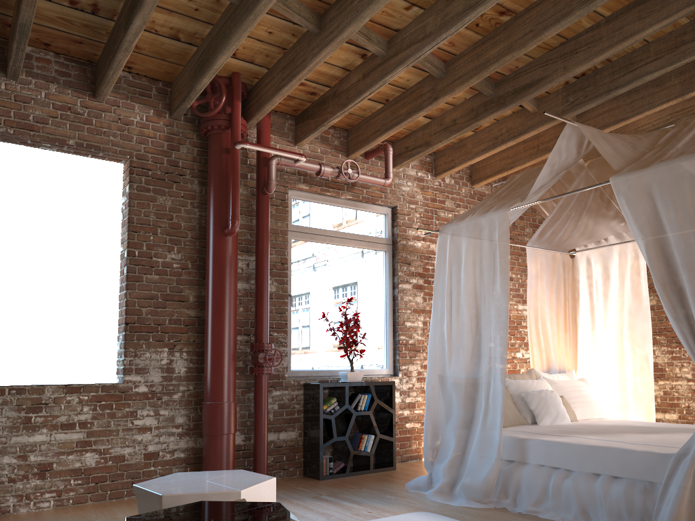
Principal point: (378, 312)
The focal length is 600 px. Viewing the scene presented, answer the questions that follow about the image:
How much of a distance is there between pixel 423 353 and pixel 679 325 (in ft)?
10.9

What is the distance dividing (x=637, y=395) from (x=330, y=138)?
3801mm

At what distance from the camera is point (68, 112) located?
455cm

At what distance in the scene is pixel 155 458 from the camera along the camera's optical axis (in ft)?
15.5

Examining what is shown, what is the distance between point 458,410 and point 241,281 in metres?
2.20

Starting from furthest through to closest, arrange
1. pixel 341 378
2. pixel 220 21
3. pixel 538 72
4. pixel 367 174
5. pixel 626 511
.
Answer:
pixel 367 174
pixel 341 378
pixel 538 72
pixel 220 21
pixel 626 511

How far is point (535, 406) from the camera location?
4868mm

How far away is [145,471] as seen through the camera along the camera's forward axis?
4.67 m

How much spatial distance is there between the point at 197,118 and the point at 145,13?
1491 millimetres

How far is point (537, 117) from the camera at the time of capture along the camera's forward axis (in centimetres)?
557

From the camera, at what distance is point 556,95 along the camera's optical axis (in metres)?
5.41

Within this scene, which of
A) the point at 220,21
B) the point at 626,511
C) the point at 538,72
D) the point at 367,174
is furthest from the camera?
the point at 367,174

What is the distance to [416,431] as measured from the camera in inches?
247

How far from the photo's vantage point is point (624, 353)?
18.0ft

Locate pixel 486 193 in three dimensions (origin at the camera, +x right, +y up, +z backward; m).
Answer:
(1.32, 1.43, -7.22)

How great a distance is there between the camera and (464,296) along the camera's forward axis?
456cm

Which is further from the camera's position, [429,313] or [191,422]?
[429,313]

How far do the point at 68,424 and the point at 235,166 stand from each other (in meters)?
2.32

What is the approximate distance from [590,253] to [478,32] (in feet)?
7.93

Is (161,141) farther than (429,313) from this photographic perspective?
No

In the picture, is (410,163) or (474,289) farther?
(410,163)

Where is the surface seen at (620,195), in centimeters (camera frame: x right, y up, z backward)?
(146, 71, -361)

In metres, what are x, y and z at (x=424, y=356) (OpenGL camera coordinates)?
(0.51, -0.48, -6.43)
